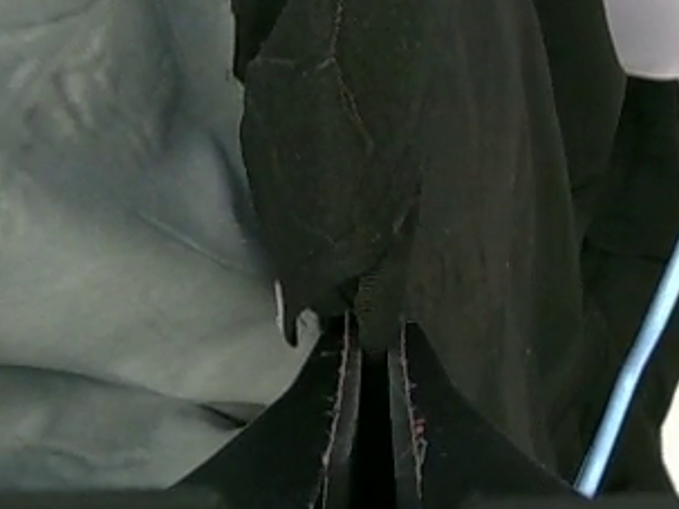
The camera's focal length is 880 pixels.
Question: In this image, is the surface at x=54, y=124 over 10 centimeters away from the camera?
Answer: yes

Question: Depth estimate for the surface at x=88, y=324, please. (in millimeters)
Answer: That's 337 millimeters.

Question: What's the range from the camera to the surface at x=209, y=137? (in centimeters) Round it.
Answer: I'd estimate 37 centimeters.

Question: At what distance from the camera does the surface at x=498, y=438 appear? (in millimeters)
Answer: I'd estimate 91 millimeters.

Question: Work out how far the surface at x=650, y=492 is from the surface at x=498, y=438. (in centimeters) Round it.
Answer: It comes to 43 centimeters.

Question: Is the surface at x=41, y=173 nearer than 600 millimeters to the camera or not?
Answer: yes

